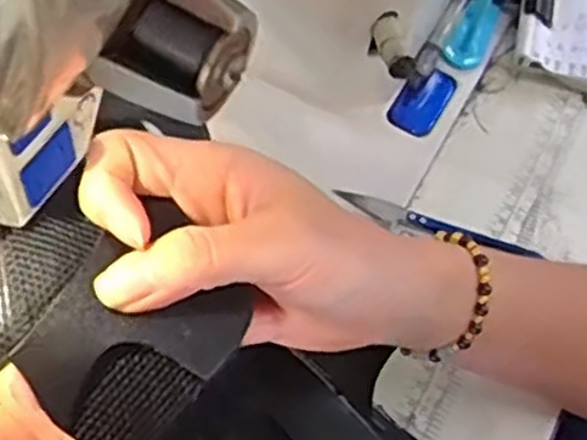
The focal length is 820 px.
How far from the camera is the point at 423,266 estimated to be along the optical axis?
0.959 ft

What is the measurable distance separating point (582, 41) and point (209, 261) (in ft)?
1.244

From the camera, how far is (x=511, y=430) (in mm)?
407

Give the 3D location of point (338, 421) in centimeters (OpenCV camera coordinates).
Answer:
(1.9, 8.8, 36.6)

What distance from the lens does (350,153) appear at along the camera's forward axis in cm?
48.4

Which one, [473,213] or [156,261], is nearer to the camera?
[156,261]

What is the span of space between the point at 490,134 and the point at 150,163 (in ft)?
1.005

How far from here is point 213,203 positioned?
0.865 feet

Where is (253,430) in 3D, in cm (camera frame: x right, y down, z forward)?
(-1.7, 8.9, 34.8)

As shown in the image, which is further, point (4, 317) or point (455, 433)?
point (455, 433)

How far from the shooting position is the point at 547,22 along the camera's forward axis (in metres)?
0.531

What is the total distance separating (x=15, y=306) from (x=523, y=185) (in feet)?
1.115

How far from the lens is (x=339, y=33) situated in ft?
1.430

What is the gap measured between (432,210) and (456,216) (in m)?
0.014

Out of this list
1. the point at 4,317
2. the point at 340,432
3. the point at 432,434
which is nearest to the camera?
the point at 4,317

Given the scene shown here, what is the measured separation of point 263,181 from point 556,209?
26.7 centimetres

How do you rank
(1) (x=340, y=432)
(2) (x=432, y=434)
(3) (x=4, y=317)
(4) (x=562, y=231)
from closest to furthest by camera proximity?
1. (3) (x=4, y=317)
2. (1) (x=340, y=432)
3. (2) (x=432, y=434)
4. (4) (x=562, y=231)

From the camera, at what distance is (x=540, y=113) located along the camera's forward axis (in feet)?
1.700

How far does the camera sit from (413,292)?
0.282 metres

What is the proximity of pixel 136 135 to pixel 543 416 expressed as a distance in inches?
10.13

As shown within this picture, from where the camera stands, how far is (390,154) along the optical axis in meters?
0.494

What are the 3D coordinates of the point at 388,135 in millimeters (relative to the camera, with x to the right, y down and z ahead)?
(57, -52, 501)

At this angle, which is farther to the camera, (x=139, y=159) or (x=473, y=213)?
(x=473, y=213)
